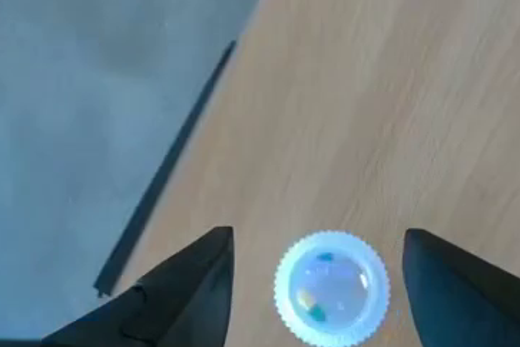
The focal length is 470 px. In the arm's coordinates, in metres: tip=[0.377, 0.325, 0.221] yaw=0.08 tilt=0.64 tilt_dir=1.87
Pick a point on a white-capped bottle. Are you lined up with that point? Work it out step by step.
White-capped bottle: at (330, 288)
Where the gripper would land if it went straight down: (343, 270)
Error right in the picture ≈ -0.006 m
Error up in the picture ≈ -0.008 m
Picture right, in the arm's axes = (cos(yaw), sin(yaw)) = (cos(0.08), sin(0.08)) = (0.997, 0.080)
Picture up, in the arm's axes = (-sin(yaw), cos(yaw)) = (-0.080, 0.997)
Move = error right × picture right + error up × picture up = -0.006 × (0.997, 0.080) + (-0.008) × (-0.080, 0.997) = (-0.005, -0.008) m
Goal = tip + move = (0.377, 0.325) + (-0.005, -0.008) = (0.372, 0.317) m
Length of the move = √((-0.005)² + (-0.008)²) = 0.009 m
Lined up (within 0.02 m)? 0.009 < 0.02, so yes
